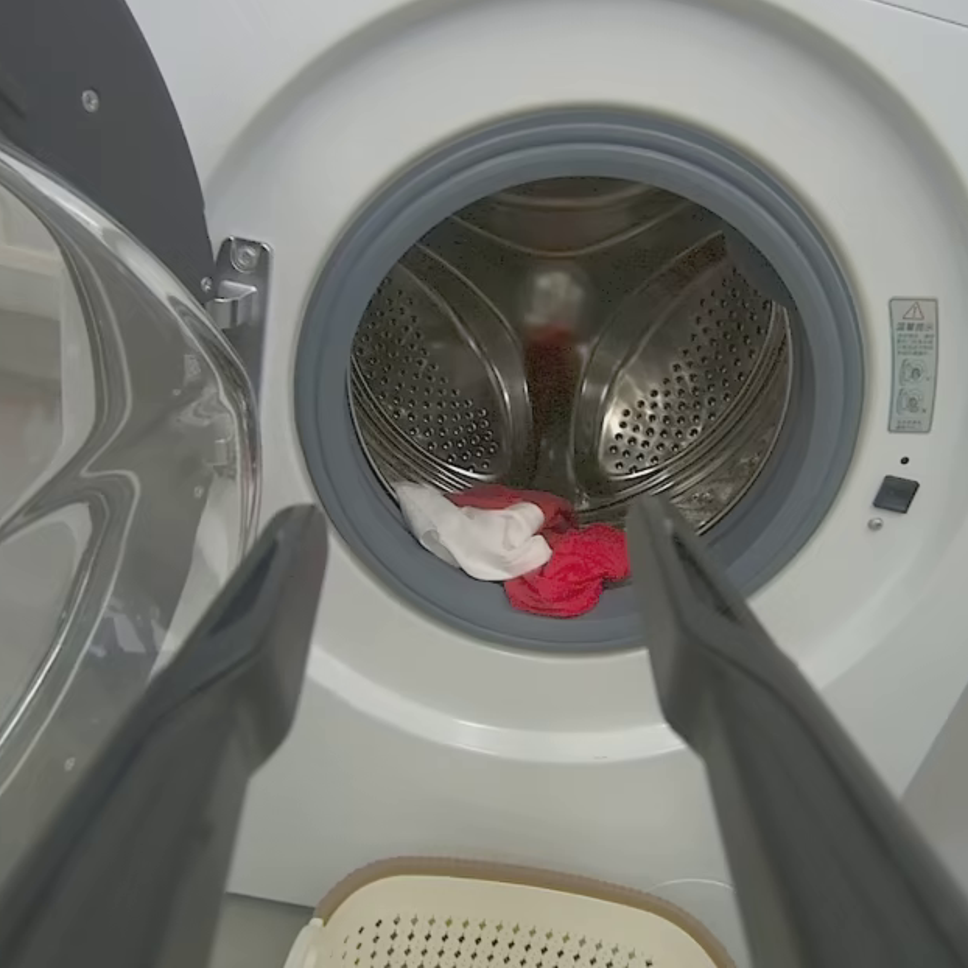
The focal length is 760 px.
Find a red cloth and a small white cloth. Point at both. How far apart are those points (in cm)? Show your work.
Red cloth: pixel (557, 592), depth ≈ 51.9 cm
Small white cloth: pixel (489, 542), depth ≈ 55.2 cm
Gap in the image plane ≈ 5.6 cm
Depth gap = 55.2 − 51.9 = 3.3 cm
Straight-line distance = √(gap in the image plane² + depth gap²) = √(5.6² + 3.3²) = 6.5 cm
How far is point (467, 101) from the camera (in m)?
0.384
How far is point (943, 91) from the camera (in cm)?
36.0
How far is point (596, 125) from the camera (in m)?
0.385
